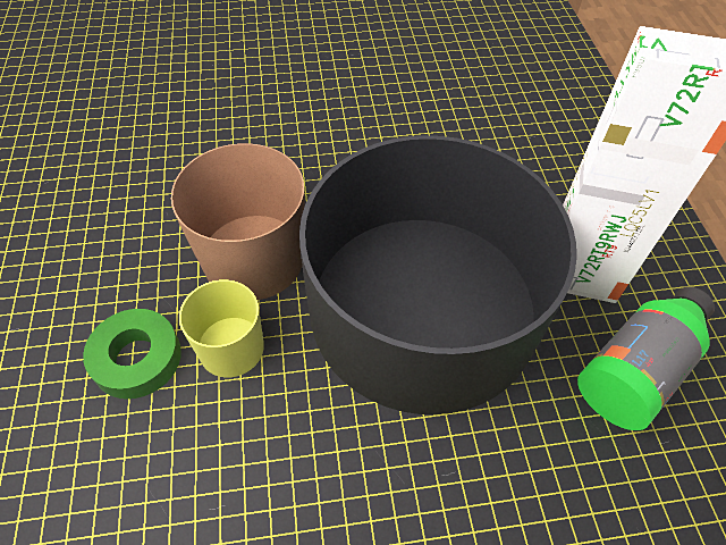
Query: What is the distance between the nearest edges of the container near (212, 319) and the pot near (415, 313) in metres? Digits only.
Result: 0.04
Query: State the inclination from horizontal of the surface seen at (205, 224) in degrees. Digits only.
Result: 85
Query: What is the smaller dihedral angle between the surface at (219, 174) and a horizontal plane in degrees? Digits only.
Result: 86
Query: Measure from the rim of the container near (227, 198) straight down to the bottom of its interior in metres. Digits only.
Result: 0.08
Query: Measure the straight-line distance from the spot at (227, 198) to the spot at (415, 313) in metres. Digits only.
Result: 0.19
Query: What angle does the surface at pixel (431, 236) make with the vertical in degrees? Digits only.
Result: 90
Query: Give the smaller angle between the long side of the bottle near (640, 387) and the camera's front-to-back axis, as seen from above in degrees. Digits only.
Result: 45
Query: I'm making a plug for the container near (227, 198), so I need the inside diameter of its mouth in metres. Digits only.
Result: 0.10
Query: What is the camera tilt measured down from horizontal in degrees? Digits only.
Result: 55
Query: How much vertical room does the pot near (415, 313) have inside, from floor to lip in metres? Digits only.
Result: 0.10
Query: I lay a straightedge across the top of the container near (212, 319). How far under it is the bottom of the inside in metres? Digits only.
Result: 0.05
